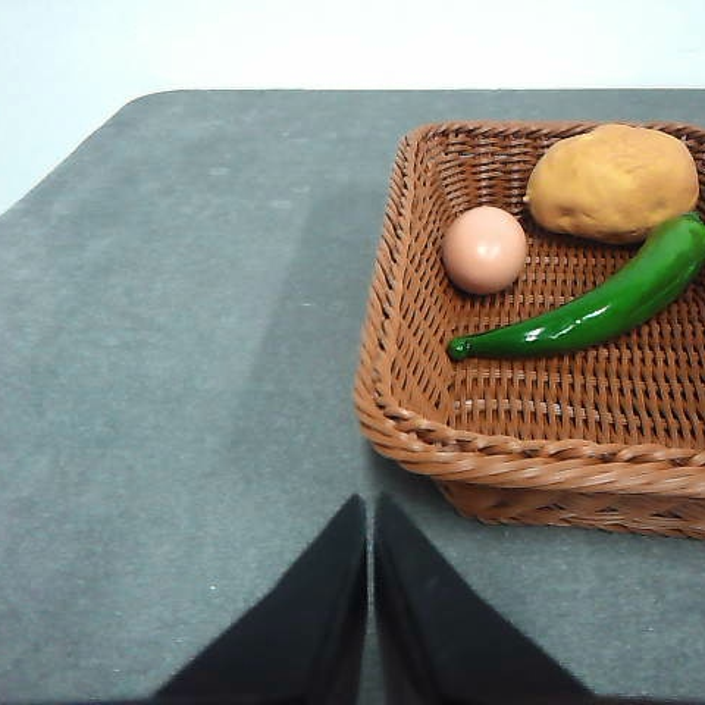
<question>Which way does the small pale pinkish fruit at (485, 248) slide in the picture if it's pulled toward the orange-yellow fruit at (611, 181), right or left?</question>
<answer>right</answer>
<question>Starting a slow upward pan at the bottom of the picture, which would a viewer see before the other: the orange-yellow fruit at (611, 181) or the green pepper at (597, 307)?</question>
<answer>the green pepper</answer>
